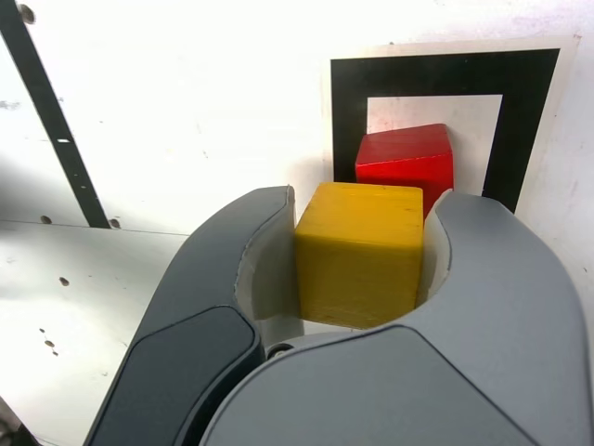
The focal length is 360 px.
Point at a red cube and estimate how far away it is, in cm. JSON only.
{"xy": [405, 157], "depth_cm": 15.1}
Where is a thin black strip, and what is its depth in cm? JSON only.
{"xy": [17, 39], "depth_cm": 20.7}
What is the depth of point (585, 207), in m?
0.183
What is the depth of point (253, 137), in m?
0.206
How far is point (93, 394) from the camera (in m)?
0.428
